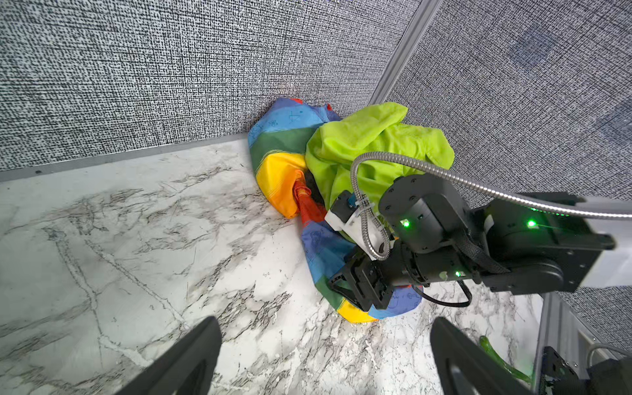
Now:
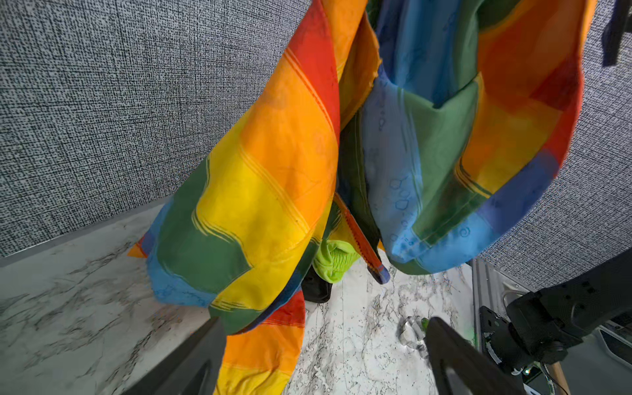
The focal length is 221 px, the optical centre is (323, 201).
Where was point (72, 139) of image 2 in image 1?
[191, 54]
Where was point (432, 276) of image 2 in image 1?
[496, 295]
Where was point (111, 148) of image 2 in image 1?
[218, 71]
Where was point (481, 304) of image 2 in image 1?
[547, 343]
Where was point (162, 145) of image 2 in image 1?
[259, 79]
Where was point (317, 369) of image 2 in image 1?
[368, 344]
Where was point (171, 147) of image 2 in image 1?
[266, 83]
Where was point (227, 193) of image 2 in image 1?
moved
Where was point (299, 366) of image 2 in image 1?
[351, 335]
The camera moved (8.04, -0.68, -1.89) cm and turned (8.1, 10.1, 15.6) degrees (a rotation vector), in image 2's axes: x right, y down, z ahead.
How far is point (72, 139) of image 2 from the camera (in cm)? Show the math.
Match in image 1: (191, 54)
Lens distortion: small, but non-square pixels can throw off triangulation
Depth by eye ≈ 35.7 cm
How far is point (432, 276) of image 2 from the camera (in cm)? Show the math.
Match in image 1: (496, 295)
Lens distortion: small, but non-square pixels can throw off triangulation
Depth by eye ≈ 58.0 cm
